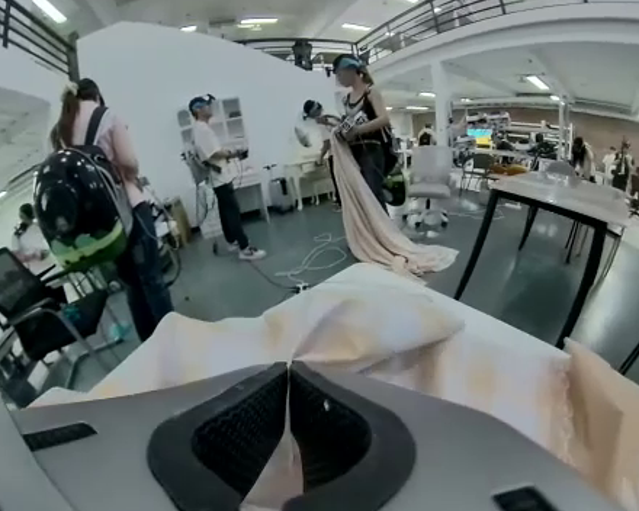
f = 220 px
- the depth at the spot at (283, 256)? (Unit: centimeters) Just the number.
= 208.7
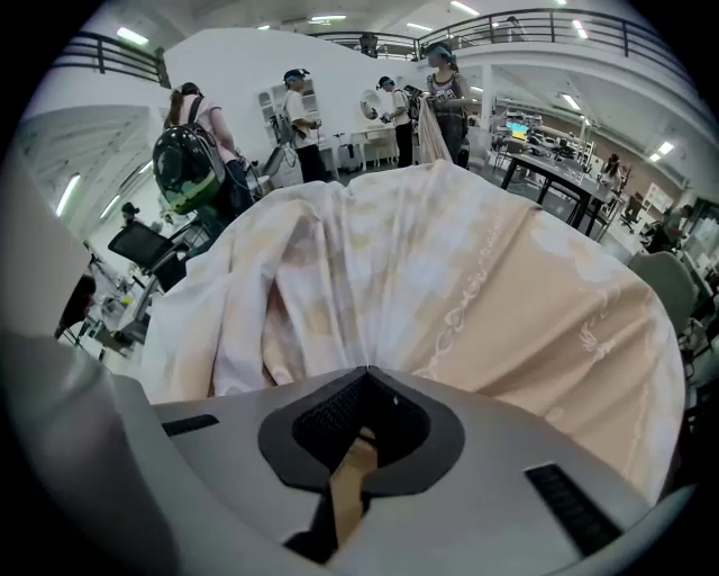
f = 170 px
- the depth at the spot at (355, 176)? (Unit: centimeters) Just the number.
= 275.0
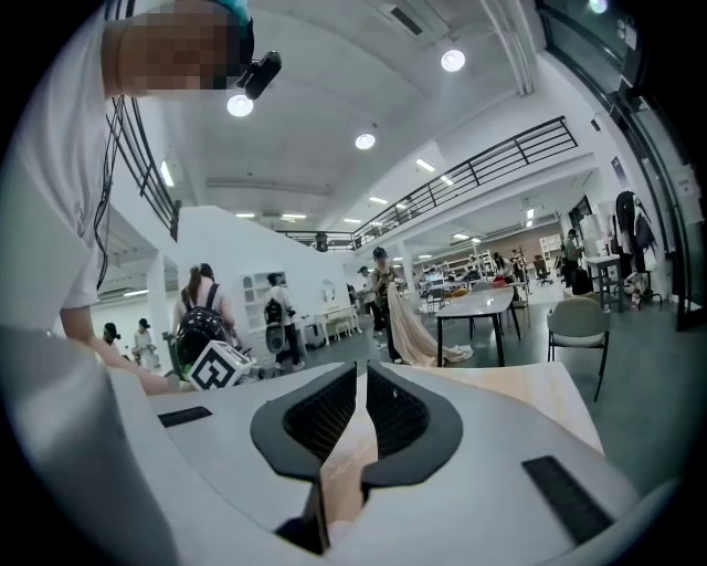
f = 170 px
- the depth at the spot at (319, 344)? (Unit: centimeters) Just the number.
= 356.9
